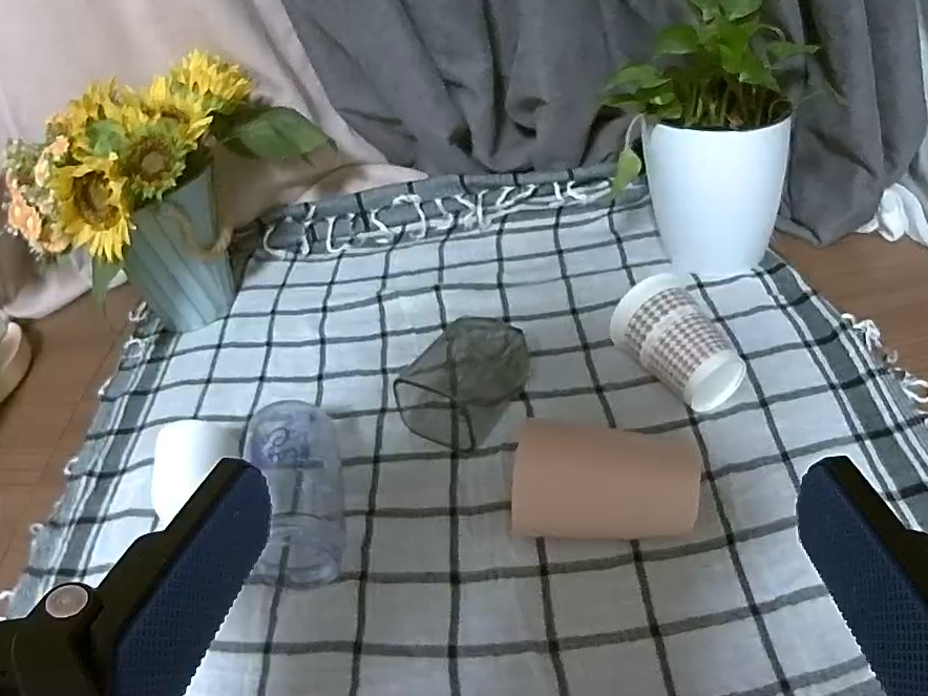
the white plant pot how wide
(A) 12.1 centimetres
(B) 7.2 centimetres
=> A
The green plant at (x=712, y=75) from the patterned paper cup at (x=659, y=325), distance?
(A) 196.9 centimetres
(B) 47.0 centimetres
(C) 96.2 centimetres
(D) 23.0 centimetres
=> D
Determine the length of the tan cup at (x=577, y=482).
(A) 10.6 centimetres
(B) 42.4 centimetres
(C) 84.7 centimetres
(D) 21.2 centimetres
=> A
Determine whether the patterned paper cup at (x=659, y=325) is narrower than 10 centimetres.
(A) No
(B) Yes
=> B
